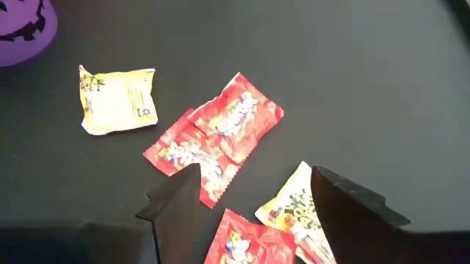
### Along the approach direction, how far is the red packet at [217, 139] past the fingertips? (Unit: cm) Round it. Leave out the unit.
13

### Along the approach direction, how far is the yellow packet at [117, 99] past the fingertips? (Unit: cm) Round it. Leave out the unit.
14

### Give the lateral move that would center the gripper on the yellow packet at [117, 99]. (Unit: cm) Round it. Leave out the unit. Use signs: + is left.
13

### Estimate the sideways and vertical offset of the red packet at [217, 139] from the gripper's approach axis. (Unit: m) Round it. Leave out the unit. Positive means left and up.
[0.03, -0.04]

